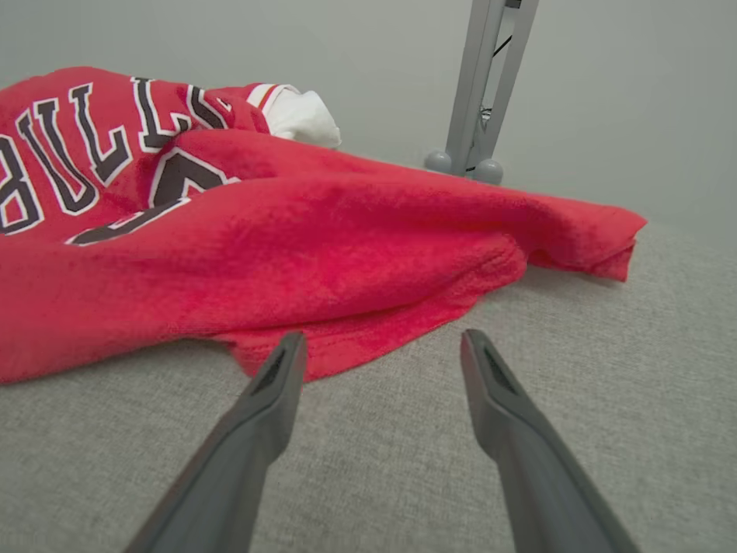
The camera is separated from the point at <84, 167> by 7 inches.
The point at <455, 121> lies at roughly 20 inches from the camera.
A straight line from the point at <318, 130> to the point at <704, 457> would be 11 inches long.
Measured from the camera, the point at <318, 130> sits behind the point at <283, 203> by 5 inches.
